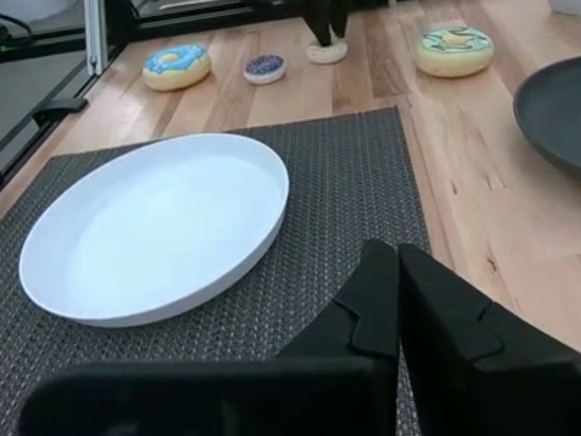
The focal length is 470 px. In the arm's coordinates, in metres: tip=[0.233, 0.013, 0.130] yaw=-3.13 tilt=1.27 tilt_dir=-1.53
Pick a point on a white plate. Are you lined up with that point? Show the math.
White plate: at (158, 229)
Where the gripper would land, going straight down: below the image
Gap right in the image ~ -0.173 m
Gap up in the image ~ 0.183 m
Image right, in the arm's axes = (cos(yaw), sin(yaw)) = (cos(-3.13), sin(-3.13)) = (-1.000, -0.012)
Image up, in the arm's axes = (-sin(yaw), cos(yaw)) = (0.012, -1.000)
Move = gap right * image right + gap up * image up = -0.173 * (-1.000, -0.012) + 0.183 * (0.012, -1.000) = (0.175, -0.181) m
New position = tip + move = (0.233, 0.013) + (0.175, -0.181) = (0.408, -0.168) m
Length of the move = sqrt(0.175**2 + (-0.181)**2) = 0.252 m
Lined up (within 0.02 m)? 0.252 >= 0.02, so no
